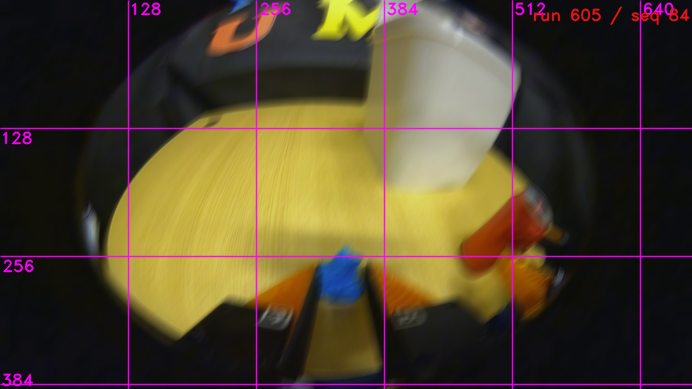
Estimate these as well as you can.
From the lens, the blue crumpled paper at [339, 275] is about 5 inches away.
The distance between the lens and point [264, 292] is 3 inches.
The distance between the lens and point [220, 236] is 6 inches.
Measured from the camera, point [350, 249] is 6 inches away.
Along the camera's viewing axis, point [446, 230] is 7 inches out.
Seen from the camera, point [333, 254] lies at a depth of 6 inches.
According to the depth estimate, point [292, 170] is 9 inches from the camera.
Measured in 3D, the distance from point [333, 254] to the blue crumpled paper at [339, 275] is 1 inch.
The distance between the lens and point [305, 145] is 11 inches.
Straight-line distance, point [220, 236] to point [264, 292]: 4 inches.
